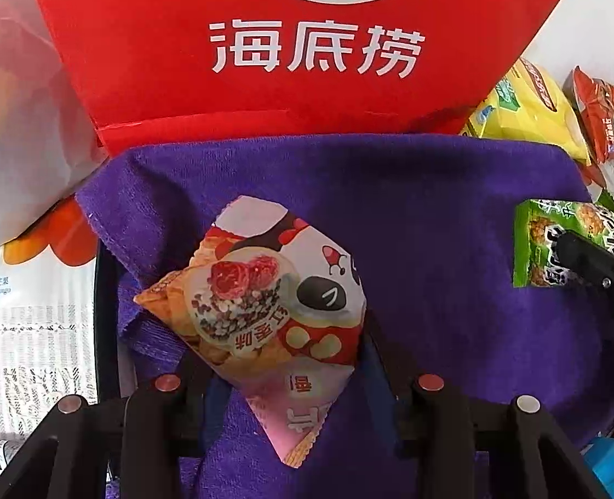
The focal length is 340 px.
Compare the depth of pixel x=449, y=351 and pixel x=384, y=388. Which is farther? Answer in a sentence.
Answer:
Looking at pixel x=449, y=351 and pixel x=384, y=388, the one further back is pixel x=449, y=351.
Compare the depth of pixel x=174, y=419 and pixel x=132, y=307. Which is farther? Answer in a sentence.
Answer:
Looking at pixel x=174, y=419 and pixel x=132, y=307, the one further back is pixel x=132, y=307.
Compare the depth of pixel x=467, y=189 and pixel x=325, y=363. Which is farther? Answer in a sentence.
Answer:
Looking at pixel x=467, y=189 and pixel x=325, y=363, the one further back is pixel x=467, y=189.
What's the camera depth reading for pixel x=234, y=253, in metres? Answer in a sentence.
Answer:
The distance from the camera to pixel x=234, y=253 is 0.079m.
